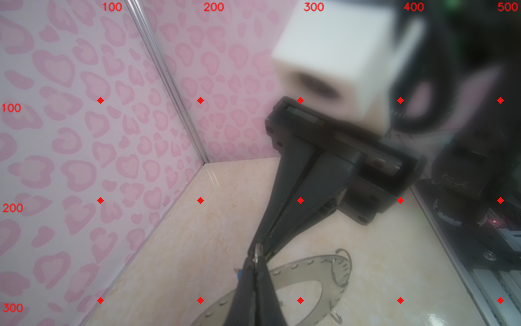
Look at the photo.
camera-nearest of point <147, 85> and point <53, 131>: Point <53, 131>
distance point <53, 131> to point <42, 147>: 3.9cm
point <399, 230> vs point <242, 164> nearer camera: Point <399, 230>
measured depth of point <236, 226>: 50.2cm
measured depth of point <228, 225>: 51.1cm
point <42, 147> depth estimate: 39.0cm
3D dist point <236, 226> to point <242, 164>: 29.2cm
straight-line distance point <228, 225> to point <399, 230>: 39.7cm
